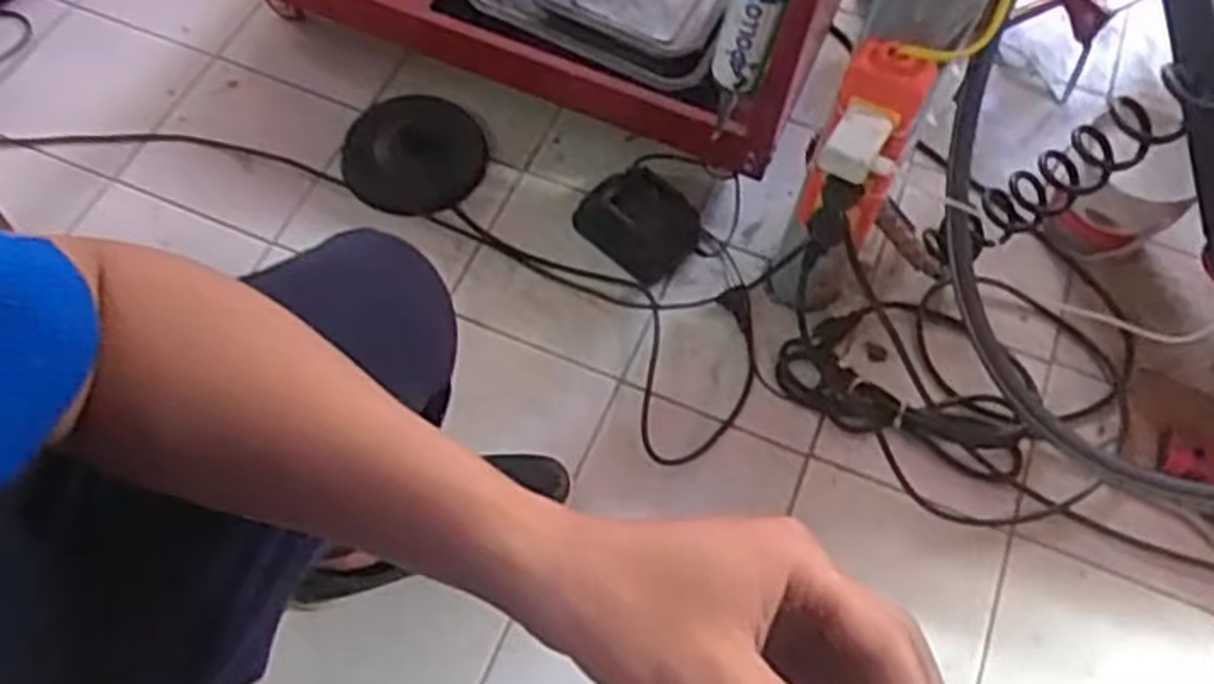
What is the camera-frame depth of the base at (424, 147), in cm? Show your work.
Edge pixels: (341, 155), (490, 155)
Physical size across the line of sight ≈ 16.4 cm
Apparent size = 490 − 341 = 149 px
Focal length ≈ 1000 px
Depth = focal length × physical size ÷ apparent size = 1000 × 16.4 ÷ 149 = 110.1 cm
